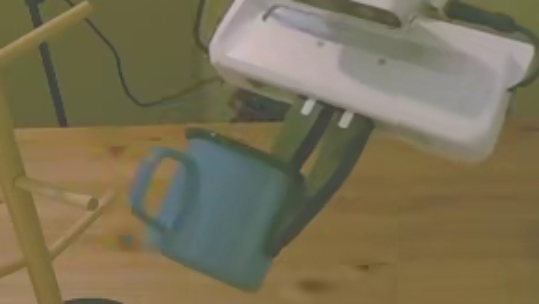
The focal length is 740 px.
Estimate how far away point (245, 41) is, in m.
0.496
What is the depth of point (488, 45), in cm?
43.9
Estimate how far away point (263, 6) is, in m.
0.502
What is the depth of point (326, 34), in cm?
48.1
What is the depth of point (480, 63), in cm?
43.6
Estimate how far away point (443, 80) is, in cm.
44.0
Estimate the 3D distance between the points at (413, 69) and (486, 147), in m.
0.064
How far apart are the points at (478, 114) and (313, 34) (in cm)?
12.3
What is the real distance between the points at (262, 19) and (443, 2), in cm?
12.1
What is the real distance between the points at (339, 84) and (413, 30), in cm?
5.7
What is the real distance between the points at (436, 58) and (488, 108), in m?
0.048
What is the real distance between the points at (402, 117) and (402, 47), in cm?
4.9
